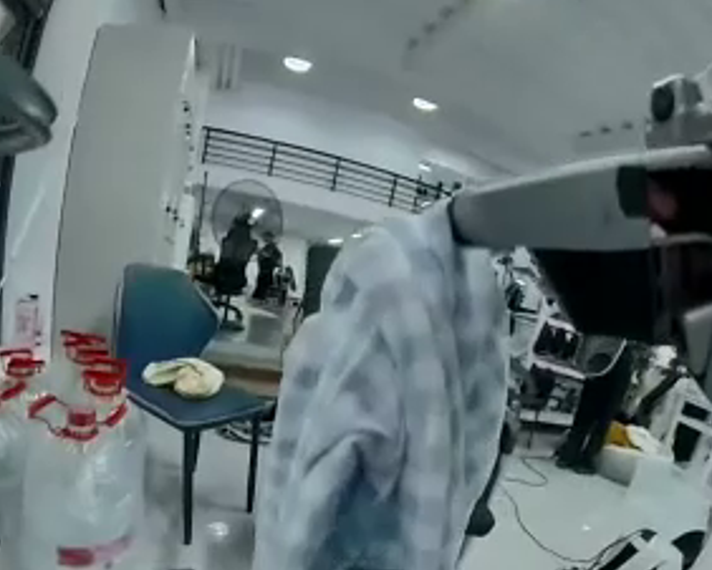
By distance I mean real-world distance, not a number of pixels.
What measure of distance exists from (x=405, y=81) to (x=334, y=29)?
0.733 m

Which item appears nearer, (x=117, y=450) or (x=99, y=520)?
(x=99, y=520)

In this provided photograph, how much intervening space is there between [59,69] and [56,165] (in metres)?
0.432

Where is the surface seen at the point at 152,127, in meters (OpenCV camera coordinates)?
(-0.790, -0.689, 1.431)

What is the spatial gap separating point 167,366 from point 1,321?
874mm

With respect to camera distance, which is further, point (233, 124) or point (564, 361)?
point (233, 124)

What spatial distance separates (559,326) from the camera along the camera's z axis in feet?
10.400

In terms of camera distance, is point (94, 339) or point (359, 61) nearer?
point (94, 339)

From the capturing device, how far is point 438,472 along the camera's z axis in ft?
0.408

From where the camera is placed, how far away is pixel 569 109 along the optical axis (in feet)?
10.730

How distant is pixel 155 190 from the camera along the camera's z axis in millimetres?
1446

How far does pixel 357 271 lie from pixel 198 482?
1470 millimetres

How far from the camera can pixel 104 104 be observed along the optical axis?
135.2cm

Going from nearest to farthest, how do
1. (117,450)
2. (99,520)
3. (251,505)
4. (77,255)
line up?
(99,520)
(117,450)
(251,505)
(77,255)

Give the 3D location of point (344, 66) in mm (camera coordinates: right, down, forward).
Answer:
(-34, -1770, 3064)

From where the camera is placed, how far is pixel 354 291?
148 millimetres

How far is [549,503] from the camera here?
1.830 metres

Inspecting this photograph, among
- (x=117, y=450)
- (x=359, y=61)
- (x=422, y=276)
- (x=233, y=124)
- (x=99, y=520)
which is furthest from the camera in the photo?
(x=233, y=124)

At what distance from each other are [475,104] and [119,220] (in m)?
3.155

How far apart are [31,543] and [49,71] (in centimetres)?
176.6

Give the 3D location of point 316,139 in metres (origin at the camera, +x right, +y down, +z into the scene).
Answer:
(-0.639, -2.659, 7.040)

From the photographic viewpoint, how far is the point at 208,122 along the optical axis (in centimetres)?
666.5

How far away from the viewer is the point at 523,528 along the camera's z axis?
4.950 feet
